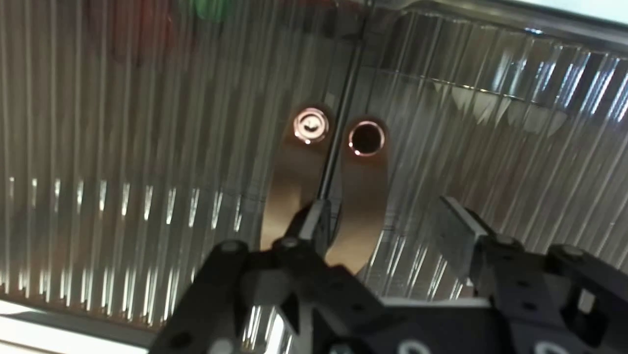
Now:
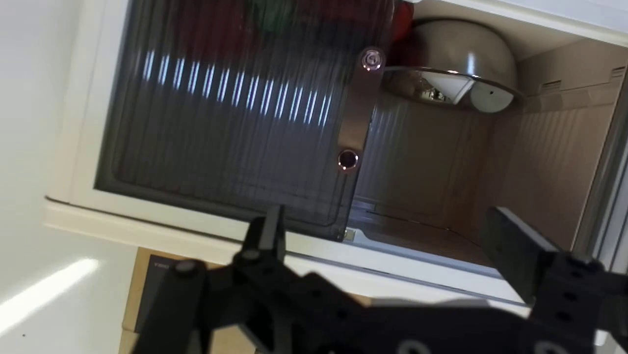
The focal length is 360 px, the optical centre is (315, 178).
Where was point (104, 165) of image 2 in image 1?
out of view
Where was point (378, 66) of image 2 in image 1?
[323, 132]
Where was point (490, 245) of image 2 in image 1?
on the gripper
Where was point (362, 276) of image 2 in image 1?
out of view
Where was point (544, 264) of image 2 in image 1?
on the gripper
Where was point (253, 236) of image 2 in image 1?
on the gripper
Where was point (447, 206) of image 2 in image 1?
hidden
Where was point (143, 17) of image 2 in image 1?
out of view
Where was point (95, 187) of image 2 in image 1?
out of view
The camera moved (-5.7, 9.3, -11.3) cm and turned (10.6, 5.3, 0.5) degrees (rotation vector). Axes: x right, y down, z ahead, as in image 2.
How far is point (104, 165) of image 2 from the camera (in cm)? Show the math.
Same point in image 1: out of view, so can't triangulate
Depth: about 27.4 cm
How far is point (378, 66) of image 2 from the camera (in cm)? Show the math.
Same point in image 1: (323, 132)
Lens distortion: small
With the camera's turn undone = (323, 132) rotated by (-10.6, -5.3, -0.5) degrees = (290, 199)
Shift in y = 199 - 66 = 133 px
Pixels from centre = 199 - 178 = 21 px
Depth = (focal length * move down - pixels from centre * move ahead) / shift = (360 * 9.3 - 21 * (-11.3)) / 133 = (3348 - (-237.3)) / 133 = 3585.3 / 133 = 27.0 cm
